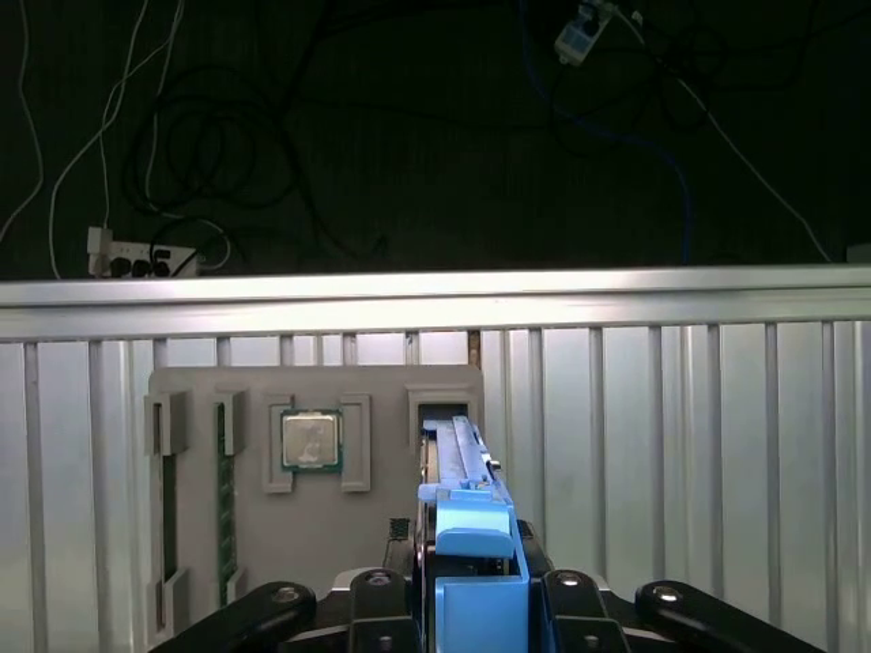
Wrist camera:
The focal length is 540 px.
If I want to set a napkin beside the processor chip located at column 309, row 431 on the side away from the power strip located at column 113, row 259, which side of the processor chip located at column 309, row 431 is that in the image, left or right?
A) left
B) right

B

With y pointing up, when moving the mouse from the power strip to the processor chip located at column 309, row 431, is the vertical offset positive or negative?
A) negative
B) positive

A

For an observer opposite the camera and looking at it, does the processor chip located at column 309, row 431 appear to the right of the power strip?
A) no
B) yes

A

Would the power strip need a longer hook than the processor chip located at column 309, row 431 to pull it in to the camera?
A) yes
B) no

A

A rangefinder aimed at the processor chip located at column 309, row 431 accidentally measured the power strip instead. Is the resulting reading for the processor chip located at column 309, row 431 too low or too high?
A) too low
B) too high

B

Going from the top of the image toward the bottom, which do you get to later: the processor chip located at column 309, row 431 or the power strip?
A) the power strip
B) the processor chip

B

